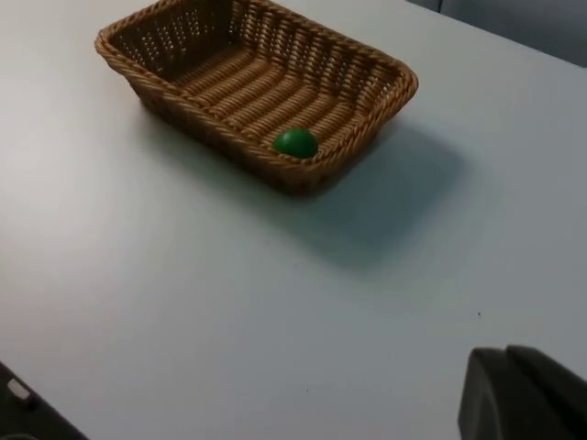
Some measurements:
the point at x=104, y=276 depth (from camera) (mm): 450
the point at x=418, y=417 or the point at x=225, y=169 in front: point at x=418, y=417
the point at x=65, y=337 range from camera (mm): 412
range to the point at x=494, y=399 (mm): 99
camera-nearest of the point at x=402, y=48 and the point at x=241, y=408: point at x=241, y=408
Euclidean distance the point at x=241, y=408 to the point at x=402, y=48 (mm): 499
